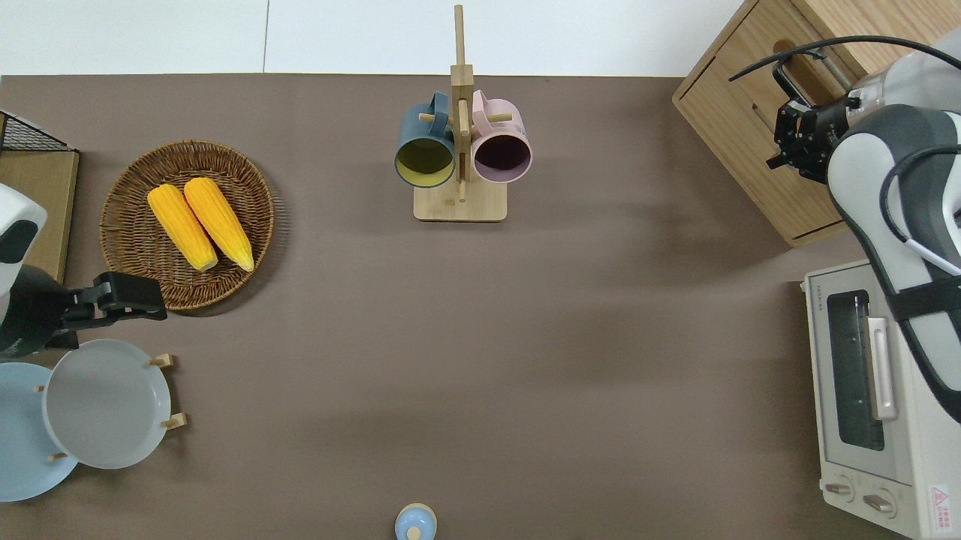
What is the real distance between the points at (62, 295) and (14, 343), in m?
0.05
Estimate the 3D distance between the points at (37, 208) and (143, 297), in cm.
12.3
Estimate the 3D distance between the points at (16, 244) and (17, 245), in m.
0.001
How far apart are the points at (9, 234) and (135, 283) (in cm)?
11.8
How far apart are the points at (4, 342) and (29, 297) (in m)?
0.03
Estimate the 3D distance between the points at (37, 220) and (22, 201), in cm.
1.4
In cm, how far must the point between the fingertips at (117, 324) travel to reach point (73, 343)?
4.2
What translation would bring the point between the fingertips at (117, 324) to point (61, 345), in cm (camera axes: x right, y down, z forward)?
-3.7, 1.8, -2.4
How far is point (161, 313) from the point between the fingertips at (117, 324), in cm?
5.1
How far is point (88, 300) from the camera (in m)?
0.42
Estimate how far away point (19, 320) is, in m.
0.37
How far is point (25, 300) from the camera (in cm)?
37.3
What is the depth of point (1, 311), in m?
0.35
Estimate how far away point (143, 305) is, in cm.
45.4
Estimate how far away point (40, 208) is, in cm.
35.3
